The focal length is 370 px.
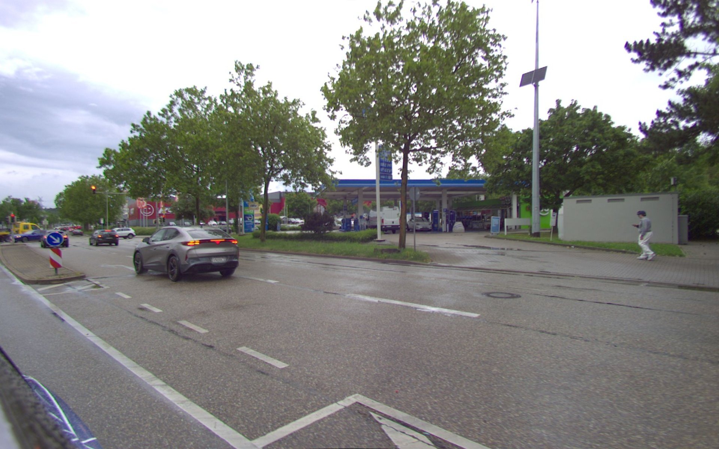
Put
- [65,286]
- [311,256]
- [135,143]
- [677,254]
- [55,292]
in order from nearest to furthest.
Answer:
1. [55,292]
2. [65,286]
3. [677,254]
4. [311,256]
5. [135,143]

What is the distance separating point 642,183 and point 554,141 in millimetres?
7459

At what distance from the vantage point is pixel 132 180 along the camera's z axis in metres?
29.9

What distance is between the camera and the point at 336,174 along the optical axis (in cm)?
2908

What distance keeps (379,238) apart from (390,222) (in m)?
11.0

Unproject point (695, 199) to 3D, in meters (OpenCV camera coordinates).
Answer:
(21.33, -1.45, 23.36)

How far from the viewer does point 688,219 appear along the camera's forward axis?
2012 cm

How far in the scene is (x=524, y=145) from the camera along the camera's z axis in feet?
92.6

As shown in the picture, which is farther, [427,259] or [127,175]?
[127,175]

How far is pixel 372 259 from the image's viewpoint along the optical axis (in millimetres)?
17146

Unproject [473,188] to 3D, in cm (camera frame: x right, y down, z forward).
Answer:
(1209, -342, 3761)

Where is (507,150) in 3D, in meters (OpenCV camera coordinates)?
(7.98, -3.65, 19.37)

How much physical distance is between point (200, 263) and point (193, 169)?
2471 centimetres

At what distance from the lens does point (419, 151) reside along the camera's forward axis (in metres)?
18.2

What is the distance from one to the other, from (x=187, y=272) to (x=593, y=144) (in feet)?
90.2

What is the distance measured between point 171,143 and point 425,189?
24286 millimetres

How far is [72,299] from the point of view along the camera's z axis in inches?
326

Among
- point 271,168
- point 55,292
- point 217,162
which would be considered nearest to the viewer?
point 55,292

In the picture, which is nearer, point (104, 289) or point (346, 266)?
point (104, 289)

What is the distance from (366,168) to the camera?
21612 millimetres

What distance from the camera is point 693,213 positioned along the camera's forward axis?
23.1 m

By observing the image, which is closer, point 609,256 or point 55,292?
point 55,292

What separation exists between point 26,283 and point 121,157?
25883 millimetres
